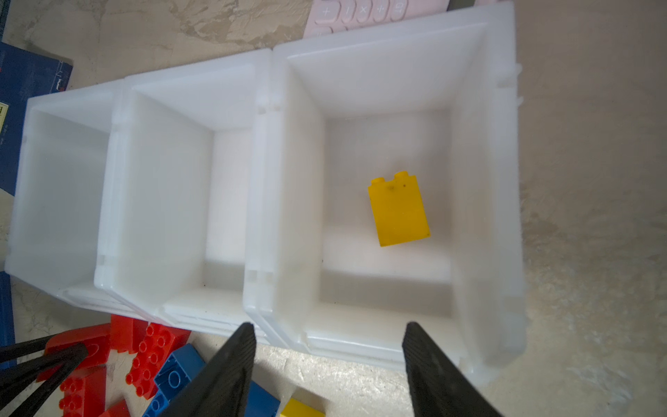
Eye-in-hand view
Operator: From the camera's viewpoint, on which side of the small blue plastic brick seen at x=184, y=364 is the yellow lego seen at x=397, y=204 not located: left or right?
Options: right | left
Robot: left
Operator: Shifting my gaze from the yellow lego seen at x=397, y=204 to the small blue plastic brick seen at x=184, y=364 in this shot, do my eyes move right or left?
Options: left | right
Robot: left
